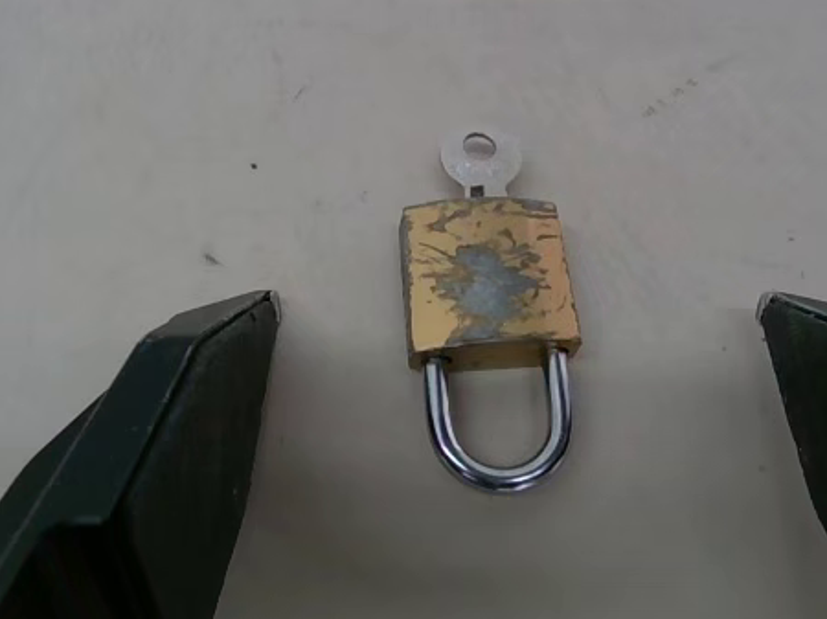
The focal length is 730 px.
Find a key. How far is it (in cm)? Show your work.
Pixel: (480, 164)
Endpoints: (443, 164), (521, 164)
Size in the image = 521 - 443 = 78 px
True size ≈ 1.2 cm
Distance from the camera = focal length · true size / size in the image = 730 · 1.2 / 78 = 11.2 cm
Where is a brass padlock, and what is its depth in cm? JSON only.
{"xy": [491, 296], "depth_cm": 9.7}
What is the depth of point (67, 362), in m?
0.10
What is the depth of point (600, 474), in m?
0.09
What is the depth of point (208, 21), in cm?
12.5
